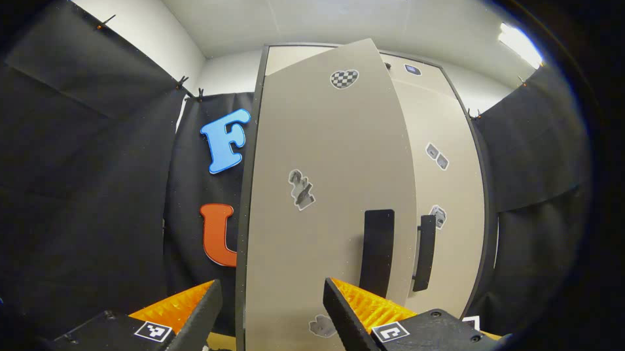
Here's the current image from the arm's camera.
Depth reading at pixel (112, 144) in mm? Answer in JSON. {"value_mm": 461}
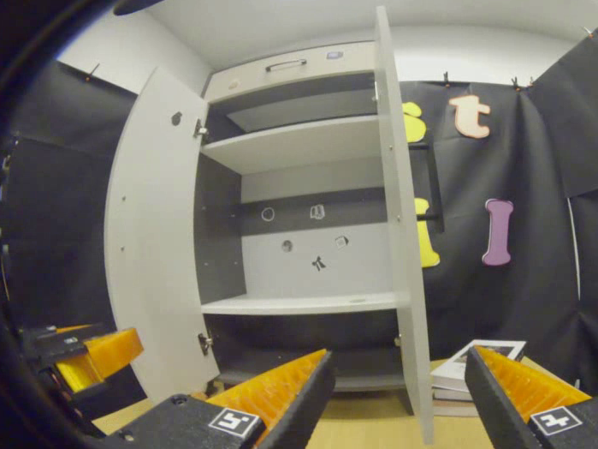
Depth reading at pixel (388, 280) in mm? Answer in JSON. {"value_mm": 737}
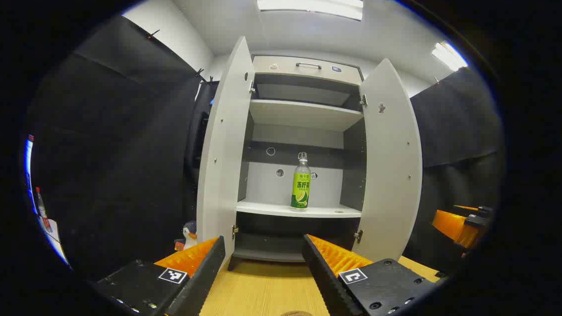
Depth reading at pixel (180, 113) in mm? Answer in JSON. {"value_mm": 866}
